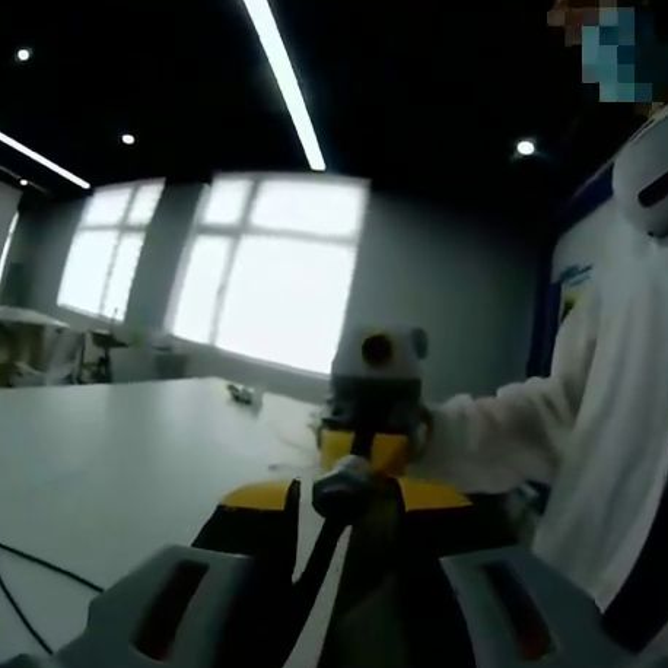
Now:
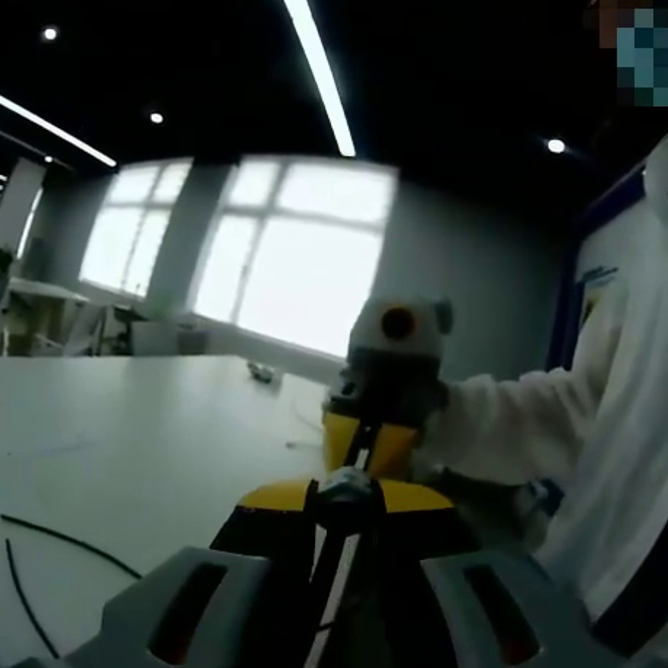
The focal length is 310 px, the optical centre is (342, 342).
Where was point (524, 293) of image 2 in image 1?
[500, 297]
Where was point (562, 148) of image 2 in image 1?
[531, 150]
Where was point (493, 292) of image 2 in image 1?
[469, 298]
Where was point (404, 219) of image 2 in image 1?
[377, 231]
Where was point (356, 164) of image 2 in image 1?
[327, 177]
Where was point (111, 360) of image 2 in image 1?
[92, 388]
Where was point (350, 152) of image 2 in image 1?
[320, 166]
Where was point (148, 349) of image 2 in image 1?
[126, 375]
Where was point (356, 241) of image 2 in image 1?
[330, 256]
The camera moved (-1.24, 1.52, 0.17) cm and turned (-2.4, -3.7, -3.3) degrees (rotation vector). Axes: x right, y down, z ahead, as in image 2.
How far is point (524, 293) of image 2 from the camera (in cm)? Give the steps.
In image 1: (500, 297)
Lens distortion: too large to triangulate
Estimated depth ~ 221.7 cm
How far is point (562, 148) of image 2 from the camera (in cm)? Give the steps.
In image 1: (531, 150)
Lens distortion: too large to triangulate
Estimated depth ~ 137.9 cm
